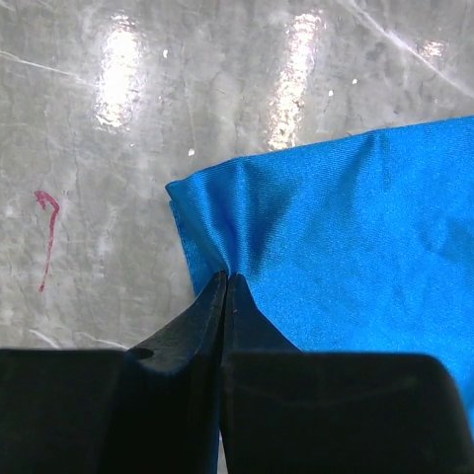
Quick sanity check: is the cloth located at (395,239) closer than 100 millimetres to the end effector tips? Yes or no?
yes
